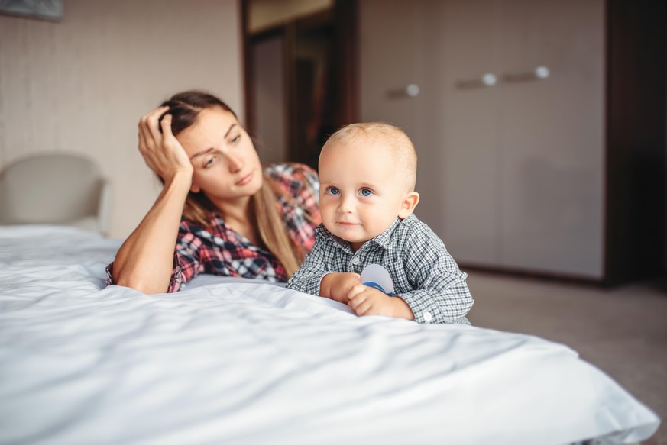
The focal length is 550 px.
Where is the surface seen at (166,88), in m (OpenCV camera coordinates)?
(-1.12, -0.90, 3.71)

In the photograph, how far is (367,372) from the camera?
506 millimetres

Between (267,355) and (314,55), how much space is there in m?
5.31

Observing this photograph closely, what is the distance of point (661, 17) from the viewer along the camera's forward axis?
3.30m

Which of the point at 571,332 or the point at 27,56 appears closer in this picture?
the point at 571,332

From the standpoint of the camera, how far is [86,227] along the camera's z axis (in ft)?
8.76

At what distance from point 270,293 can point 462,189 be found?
3144mm

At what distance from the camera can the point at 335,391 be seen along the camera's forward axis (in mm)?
473

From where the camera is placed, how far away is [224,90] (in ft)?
12.9

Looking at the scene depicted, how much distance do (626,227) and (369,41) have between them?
7.47 feet

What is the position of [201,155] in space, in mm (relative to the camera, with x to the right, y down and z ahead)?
(-290, -147, 1214)

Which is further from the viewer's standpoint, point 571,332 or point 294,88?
point 294,88

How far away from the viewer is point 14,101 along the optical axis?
320cm

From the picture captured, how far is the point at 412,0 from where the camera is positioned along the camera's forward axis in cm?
394

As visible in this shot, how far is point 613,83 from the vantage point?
9.86ft

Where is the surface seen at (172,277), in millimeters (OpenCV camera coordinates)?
(-318, 109, 1092)

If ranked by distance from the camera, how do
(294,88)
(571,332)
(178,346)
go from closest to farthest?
(178,346), (571,332), (294,88)

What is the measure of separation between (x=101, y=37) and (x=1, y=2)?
21.8 inches

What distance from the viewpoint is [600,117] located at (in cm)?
306

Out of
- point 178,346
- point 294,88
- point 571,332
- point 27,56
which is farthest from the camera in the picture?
point 294,88

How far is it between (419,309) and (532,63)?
3049 millimetres

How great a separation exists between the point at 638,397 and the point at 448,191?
2410 mm

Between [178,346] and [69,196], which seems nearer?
[178,346]
